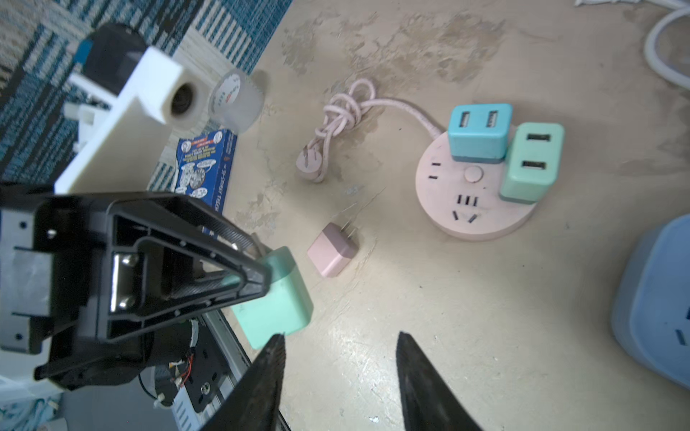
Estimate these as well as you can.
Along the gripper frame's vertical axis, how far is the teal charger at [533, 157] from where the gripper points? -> Up 4.7 cm.
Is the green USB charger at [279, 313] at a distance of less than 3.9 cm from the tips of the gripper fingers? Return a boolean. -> False
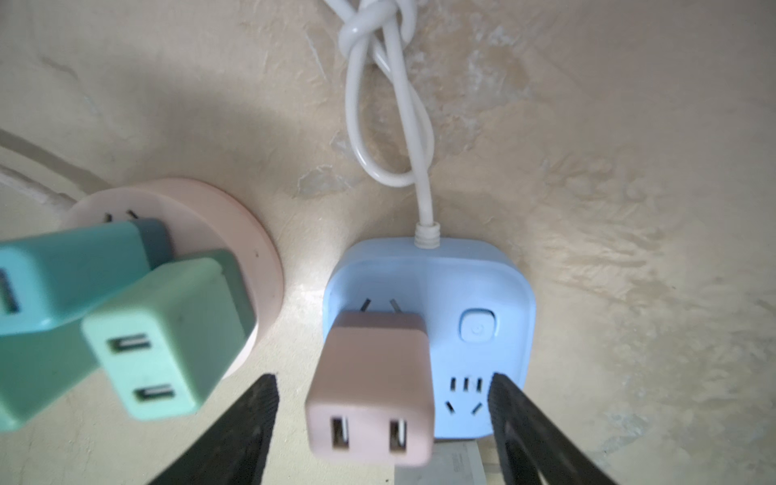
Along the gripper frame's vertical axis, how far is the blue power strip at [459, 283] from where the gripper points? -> Up 1.7 cm.
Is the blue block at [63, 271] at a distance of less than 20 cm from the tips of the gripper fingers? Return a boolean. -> True
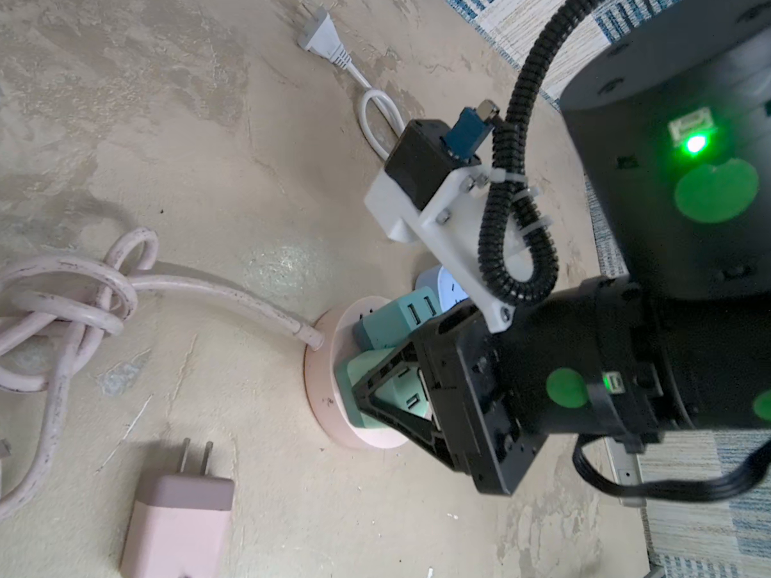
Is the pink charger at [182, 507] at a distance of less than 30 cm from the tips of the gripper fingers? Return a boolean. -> True
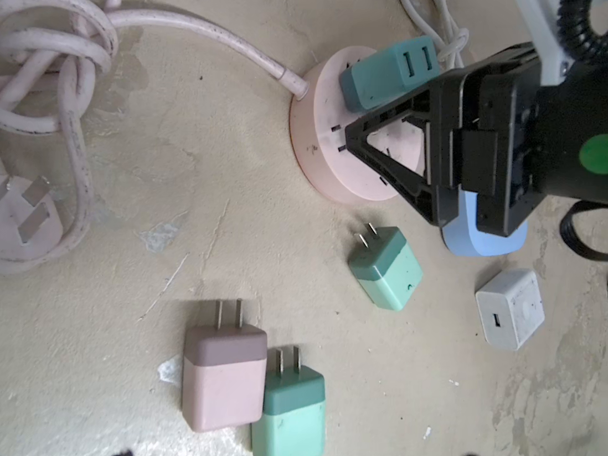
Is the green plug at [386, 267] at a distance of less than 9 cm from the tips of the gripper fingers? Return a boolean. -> False
